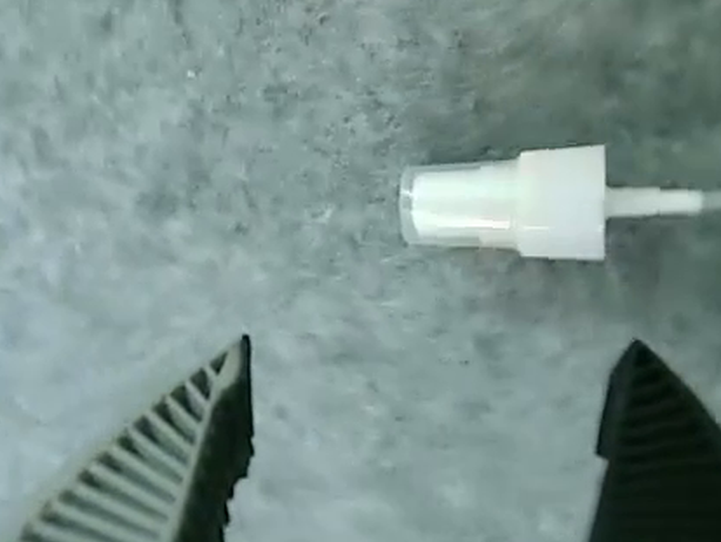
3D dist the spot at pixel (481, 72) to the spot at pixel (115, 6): 3.4 inches
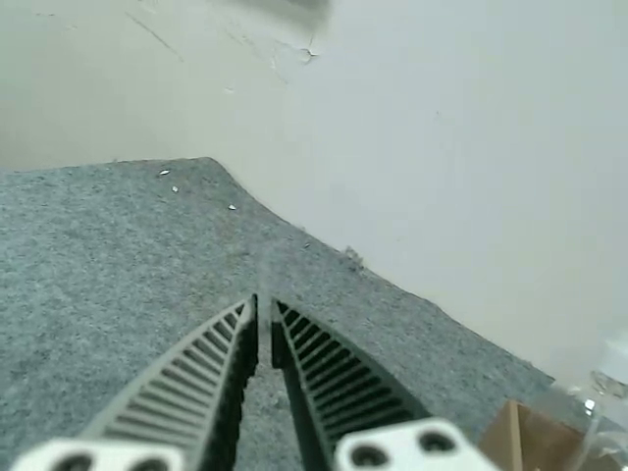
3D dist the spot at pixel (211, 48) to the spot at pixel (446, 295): 16.6 inches
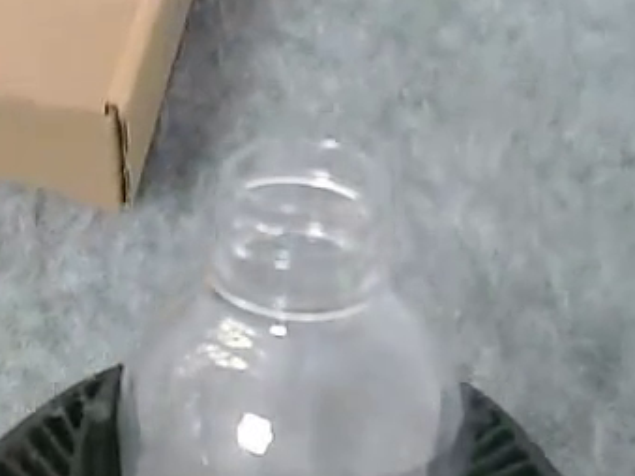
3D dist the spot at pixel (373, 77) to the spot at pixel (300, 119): 1.1 inches
